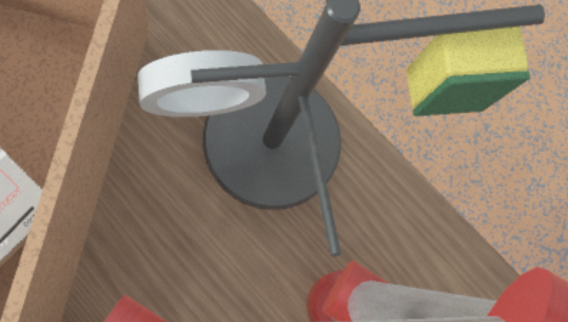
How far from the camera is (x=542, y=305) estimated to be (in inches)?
11.13

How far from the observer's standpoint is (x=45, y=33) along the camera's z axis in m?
0.817

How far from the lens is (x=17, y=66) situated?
2.644 feet

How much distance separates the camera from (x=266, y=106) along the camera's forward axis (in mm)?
823

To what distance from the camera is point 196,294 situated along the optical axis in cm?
78.8

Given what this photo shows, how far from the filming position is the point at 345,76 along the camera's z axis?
5.847 feet
